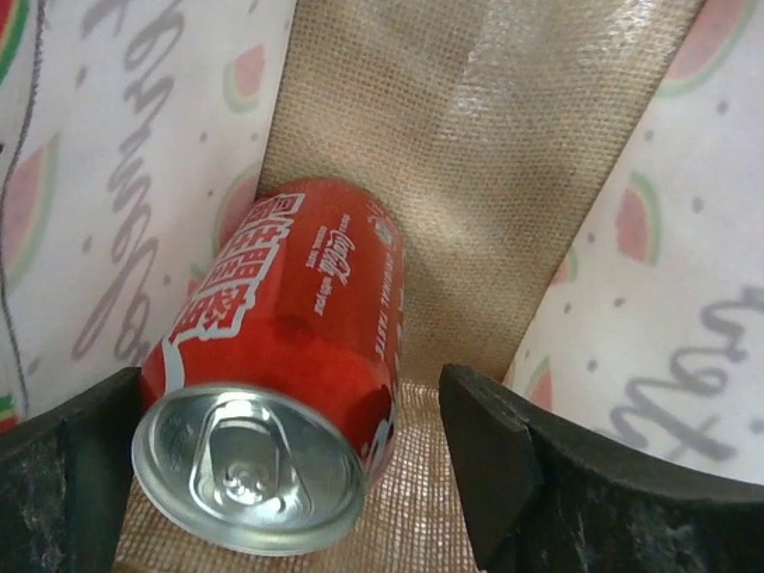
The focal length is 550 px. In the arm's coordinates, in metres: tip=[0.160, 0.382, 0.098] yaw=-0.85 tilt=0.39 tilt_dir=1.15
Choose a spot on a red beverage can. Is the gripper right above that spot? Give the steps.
Red beverage can: at (289, 311)
Going straight down, the gripper lands at: (294, 374)
Offset right in the picture ≈ 0.002 m
Offset up in the picture ≈ 0.027 m
Picture right, in the arm's axes = (cos(yaw), sin(yaw)) = (cos(-0.85), sin(-0.85)) = (0.660, -0.751)
Picture up, in the arm's axes = (-sin(yaw), cos(yaw)) = (0.751, 0.660)
Move = offset right × picture right + offset up × picture up = 0.002 × (0.660, -0.751) + 0.027 × (0.751, 0.660) = (0.022, 0.016) m
Goal = tip + move = (0.160, 0.382) + (0.022, 0.016) = (0.182, 0.398) m
Distance to move = √(0.022² + 0.016²) = 0.027 m
Lined up (within 0.02 m)? 0.027 ≥ 0.02, so no
